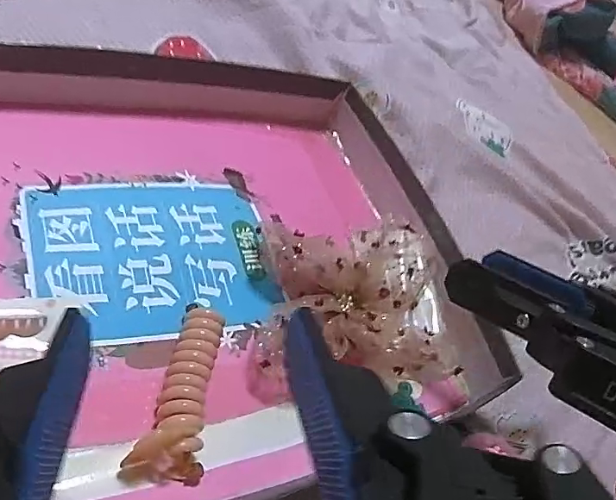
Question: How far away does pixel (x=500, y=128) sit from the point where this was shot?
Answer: 48.4 centimeters

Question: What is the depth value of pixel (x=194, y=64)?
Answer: 29.0 centimeters

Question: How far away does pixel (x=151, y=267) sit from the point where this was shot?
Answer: 23.3 centimeters

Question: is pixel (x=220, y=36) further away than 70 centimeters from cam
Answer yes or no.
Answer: No

